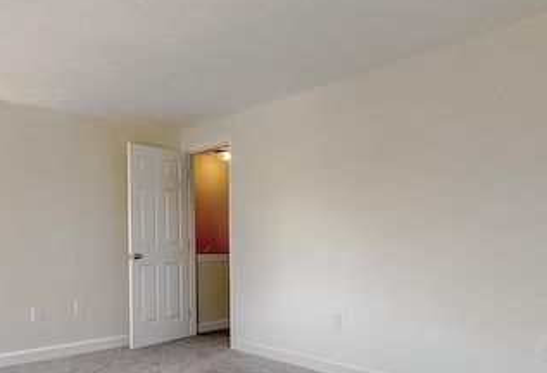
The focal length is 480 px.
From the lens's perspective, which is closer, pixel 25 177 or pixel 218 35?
pixel 218 35

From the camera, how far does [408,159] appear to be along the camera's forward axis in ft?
11.2

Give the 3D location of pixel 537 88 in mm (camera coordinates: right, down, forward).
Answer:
(1467, -517, 2874)

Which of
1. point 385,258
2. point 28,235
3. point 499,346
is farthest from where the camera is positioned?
point 28,235

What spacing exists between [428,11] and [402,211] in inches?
49.6

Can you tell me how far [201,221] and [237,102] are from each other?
6.92 ft

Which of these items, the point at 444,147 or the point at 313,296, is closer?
the point at 444,147

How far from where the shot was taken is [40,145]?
4.31 metres

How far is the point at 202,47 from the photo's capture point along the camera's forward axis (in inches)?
125

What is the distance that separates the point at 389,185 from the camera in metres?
3.50

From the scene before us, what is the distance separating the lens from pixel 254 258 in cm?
445

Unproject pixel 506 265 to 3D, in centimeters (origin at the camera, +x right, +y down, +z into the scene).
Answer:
(137, 48, 286)

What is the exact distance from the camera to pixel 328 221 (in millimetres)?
3862

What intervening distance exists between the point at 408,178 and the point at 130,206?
2.64 meters

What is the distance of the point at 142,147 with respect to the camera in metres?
4.81

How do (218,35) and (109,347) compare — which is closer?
(218,35)

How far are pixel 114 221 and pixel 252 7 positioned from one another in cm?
286

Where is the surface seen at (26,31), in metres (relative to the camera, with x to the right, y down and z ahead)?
(-1.44, -0.88, 2.84)

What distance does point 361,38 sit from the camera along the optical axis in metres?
3.14

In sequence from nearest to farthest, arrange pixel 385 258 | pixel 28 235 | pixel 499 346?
pixel 499 346, pixel 385 258, pixel 28 235

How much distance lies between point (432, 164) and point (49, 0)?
245 centimetres

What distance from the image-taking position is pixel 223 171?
6.34 meters

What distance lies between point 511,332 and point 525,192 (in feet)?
2.68
